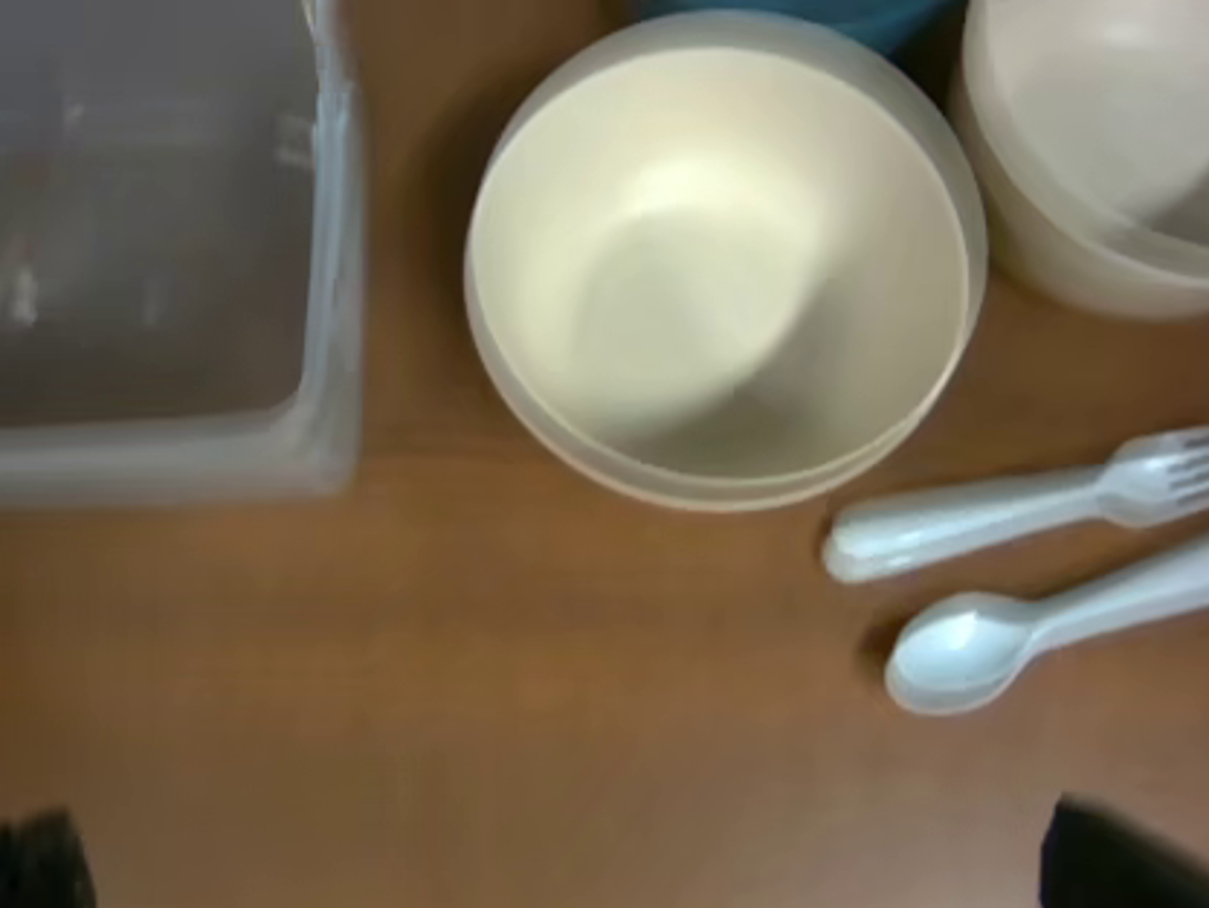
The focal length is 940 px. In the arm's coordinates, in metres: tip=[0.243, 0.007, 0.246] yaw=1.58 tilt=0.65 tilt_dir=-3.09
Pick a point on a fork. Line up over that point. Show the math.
Fork: at (1190, 468)
Spot straight below the gripper: (560, 764)
Error right in the image ≈ 0.242 m
Error up in the image ≈ 0.112 m
Image right, in the arm's axes = (cos(yaw), sin(yaw)) = (cos(1.58), sin(1.58)) = (-0.009, 1.000)
Image up, in the arm's axes = (-sin(yaw), cos(yaw)) = (-1.000, -0.009)
Move = error right × image right + error up × image up = 0.242 × (-0.009, 1.000) + 0.112 × (-1.000, -0.009) = (-0.114, 0.241) m
Target = tip + move = (0.243, 0.007) + (-0.114, 0.241) = (0.129, 0.248) m
Length of the move = √((-0.114)² + 0.241²) = 0.267 m
Lined up before the move (within 0.02 m)? 0.267 ≥ 0.02, so no
